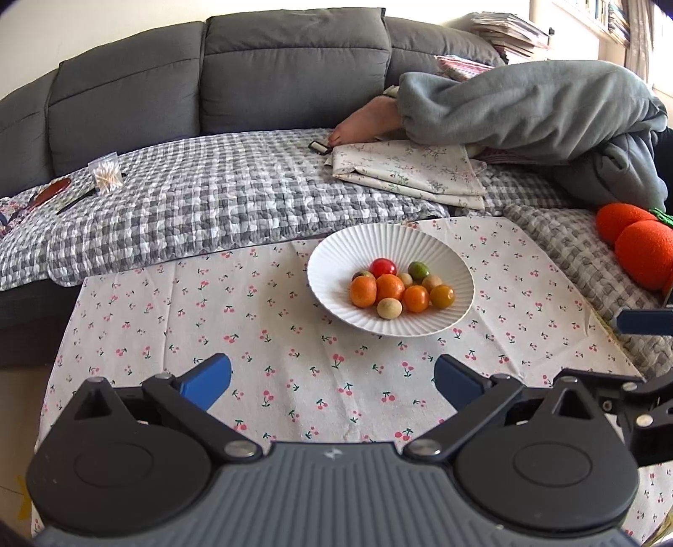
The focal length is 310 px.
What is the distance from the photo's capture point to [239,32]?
0.728 metres

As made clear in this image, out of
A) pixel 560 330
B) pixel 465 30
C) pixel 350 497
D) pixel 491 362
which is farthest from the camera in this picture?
pixel 465 30

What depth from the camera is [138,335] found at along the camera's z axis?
0.353 metres

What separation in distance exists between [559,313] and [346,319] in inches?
13.07

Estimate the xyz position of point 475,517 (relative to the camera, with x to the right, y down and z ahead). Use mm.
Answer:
(23, 38, 36)

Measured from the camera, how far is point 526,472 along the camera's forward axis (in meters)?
0.042

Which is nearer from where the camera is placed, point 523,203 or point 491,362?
point 491,362

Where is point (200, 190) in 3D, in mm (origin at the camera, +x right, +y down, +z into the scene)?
(-234, -161, 501)

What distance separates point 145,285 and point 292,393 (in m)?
0.294

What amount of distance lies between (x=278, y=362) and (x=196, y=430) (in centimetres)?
28.0

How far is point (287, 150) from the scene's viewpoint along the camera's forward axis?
0.699 m

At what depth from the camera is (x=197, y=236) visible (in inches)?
18.27

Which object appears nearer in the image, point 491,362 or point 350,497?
point 350,497

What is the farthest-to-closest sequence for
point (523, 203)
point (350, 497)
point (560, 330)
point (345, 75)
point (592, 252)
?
1. point (345, 75)
2. point (523, 203)
3. point (592, 252)
4. point (560, 330)
5. point (350, 497)

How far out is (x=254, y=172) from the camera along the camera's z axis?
56.6 cm

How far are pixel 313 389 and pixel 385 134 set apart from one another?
59.9 cm

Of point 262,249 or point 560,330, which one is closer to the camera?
point 560,330

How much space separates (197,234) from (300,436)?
13.61 inches

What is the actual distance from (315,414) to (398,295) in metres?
0.171

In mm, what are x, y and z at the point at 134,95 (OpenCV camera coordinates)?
(-614, -581, 697)

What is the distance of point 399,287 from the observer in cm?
37.5

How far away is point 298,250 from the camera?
479 mm

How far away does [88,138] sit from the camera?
0.697 metres
